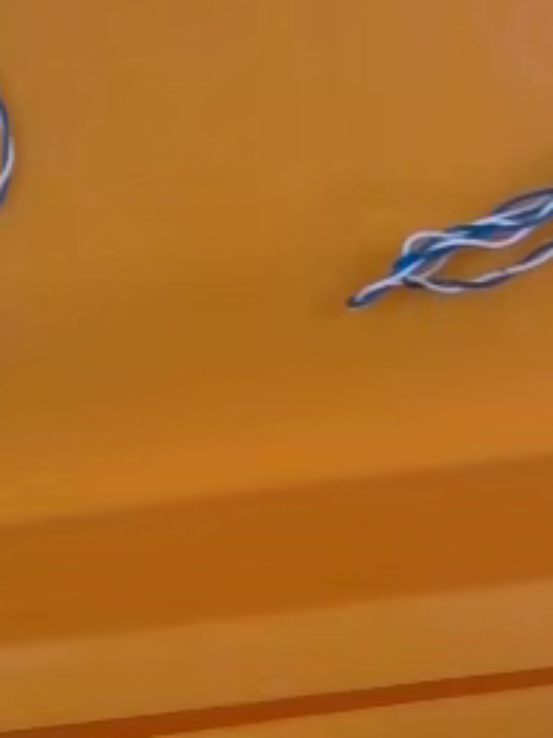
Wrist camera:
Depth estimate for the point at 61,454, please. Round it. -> 24 cm.
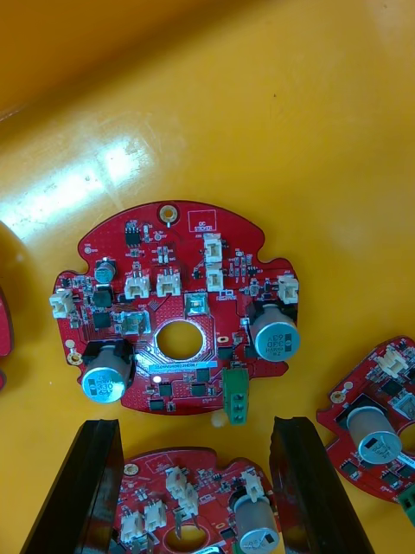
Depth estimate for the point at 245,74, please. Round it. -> 12 cm.
